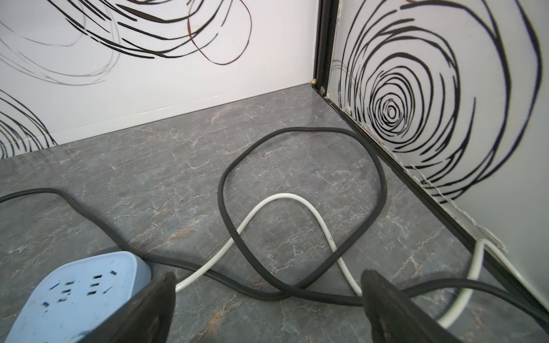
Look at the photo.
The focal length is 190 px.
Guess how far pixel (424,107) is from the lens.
26.6 cm.

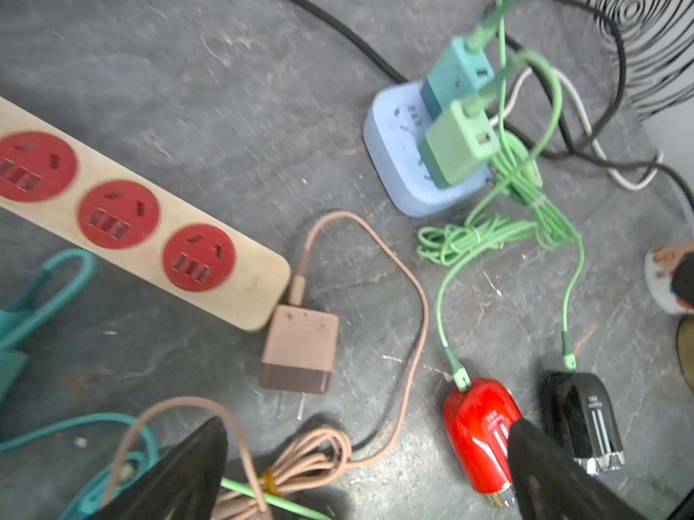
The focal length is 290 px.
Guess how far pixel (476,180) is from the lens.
23.5 cm.

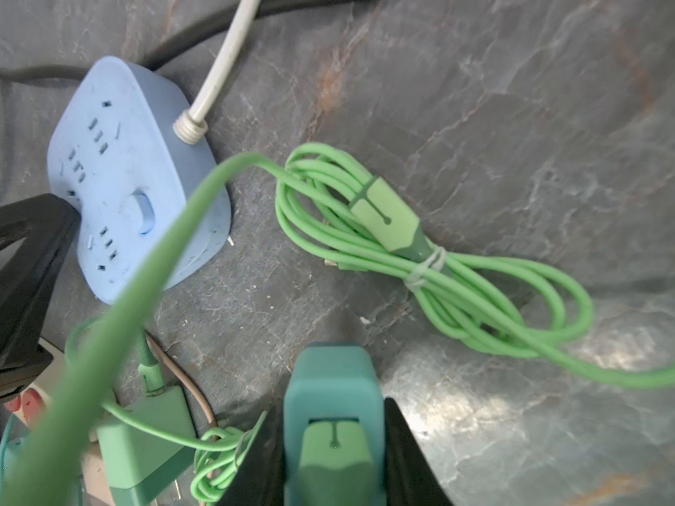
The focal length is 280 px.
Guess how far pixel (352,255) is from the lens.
10.6 cm.

